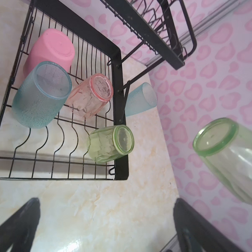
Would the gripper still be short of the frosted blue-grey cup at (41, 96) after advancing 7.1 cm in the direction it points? yes
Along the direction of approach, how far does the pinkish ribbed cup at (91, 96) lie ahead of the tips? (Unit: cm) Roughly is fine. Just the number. 23
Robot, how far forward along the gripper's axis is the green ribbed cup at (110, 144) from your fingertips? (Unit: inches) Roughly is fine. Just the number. 8
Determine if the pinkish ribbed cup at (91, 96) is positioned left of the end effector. yes
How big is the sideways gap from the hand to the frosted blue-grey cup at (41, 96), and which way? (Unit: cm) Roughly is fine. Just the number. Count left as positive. 9
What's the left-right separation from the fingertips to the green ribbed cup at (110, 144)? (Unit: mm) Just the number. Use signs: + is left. -15
